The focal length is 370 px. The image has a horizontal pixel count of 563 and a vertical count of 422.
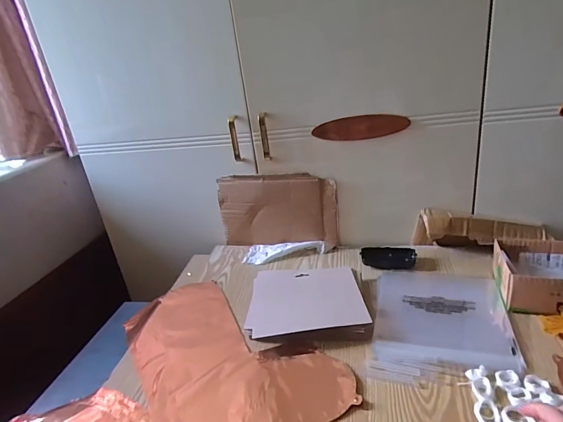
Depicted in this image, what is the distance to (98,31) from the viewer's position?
1042mm

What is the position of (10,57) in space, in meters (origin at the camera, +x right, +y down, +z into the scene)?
(-0.790, -0.448, 1.073)

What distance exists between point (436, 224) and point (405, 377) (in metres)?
0.359

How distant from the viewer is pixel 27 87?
3.706 ft

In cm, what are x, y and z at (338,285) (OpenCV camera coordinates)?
(10.8, 14.0, 69.0)

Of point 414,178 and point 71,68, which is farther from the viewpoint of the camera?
point 71,68

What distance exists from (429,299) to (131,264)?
2.867 ft

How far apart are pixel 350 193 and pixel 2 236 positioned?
92.7 centimetres

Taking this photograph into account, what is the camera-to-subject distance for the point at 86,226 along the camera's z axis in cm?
127.6

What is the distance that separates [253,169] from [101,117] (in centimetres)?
54.9

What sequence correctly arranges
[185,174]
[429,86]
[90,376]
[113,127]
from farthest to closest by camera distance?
[185,174] > [113,127] > [429,86] > [90,376]

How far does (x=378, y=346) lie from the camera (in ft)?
1.897

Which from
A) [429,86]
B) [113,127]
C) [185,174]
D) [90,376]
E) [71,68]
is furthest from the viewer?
[185,174]

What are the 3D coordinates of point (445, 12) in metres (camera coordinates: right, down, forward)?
(0.302, -0.367, 0.679)

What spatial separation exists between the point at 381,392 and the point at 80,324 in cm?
94.3

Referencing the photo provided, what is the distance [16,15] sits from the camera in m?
1.052

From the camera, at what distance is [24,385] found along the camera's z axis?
0.910m

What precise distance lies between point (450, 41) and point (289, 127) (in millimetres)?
348

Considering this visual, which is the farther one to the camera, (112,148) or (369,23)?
(112,148)

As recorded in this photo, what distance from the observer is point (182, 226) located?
127.8 cm

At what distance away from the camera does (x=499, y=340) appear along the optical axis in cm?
64.7

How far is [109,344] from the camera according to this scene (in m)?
0.721

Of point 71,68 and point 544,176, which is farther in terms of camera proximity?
point 71,68
